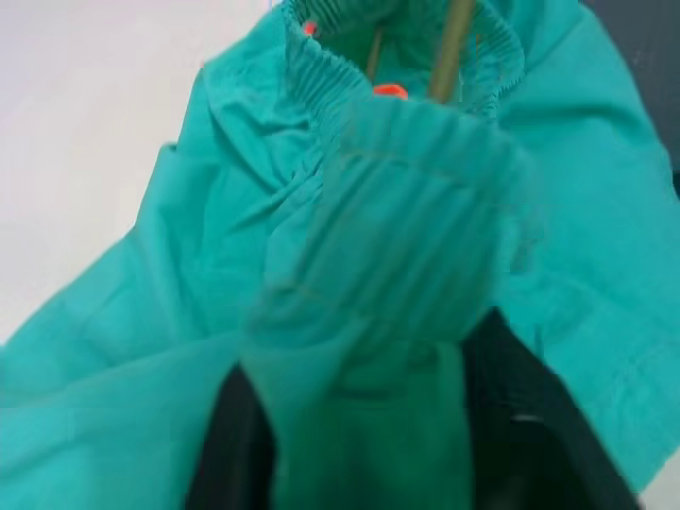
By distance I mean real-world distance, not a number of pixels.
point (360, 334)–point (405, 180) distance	1 inch.
